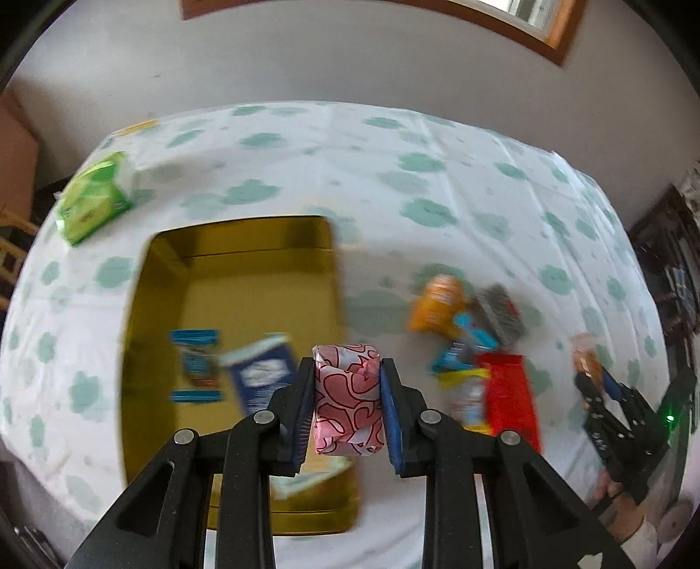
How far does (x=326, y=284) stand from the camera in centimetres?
24.6

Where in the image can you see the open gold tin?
[245,280]

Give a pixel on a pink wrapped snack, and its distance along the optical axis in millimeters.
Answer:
[348, 403], 106 millimeters

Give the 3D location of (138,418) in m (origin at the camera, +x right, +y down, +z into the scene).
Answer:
(-0.171, 0.099, 0.154)

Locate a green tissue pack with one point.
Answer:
(94, 197)

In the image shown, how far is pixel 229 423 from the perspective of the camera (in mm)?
187

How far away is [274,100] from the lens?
0.895 m

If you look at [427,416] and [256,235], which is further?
[256,235]

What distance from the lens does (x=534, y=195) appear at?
345 mm

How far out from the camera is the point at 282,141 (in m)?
0.337

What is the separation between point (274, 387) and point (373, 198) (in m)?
0.227

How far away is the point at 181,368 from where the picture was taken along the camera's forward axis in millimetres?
181

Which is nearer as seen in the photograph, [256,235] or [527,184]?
[256,235]

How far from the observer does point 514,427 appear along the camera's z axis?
0.170 metres

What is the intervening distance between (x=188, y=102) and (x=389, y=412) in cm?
140.5

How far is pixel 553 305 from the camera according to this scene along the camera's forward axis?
0.849 ft

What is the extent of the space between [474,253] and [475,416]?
0.584ft

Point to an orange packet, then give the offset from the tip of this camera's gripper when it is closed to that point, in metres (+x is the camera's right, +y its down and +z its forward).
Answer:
(438, 304), offset (0.072, -0.029, 0.078)

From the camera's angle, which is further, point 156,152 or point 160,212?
point 156,152

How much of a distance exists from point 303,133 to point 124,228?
0.291 meters

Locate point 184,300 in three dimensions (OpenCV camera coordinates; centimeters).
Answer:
(-15.8, 0.2, 22.6)
